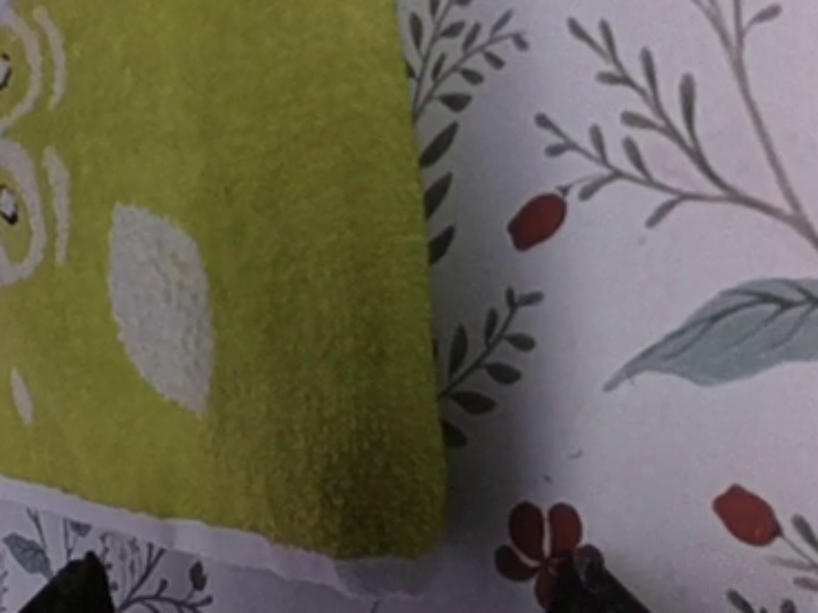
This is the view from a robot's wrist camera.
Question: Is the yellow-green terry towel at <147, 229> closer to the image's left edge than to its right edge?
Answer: yes

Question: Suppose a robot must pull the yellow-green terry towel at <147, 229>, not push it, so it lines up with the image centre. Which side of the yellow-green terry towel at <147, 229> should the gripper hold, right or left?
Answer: right

